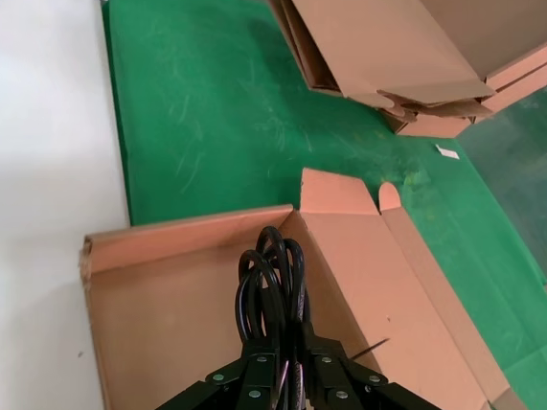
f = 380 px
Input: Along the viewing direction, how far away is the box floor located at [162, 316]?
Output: 29.3 cm
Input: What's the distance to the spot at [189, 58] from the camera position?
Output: 48.7 cm
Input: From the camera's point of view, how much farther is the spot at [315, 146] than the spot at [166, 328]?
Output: 21.4 cm
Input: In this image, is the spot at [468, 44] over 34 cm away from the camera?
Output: yes
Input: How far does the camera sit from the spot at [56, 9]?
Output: 44.9 cm
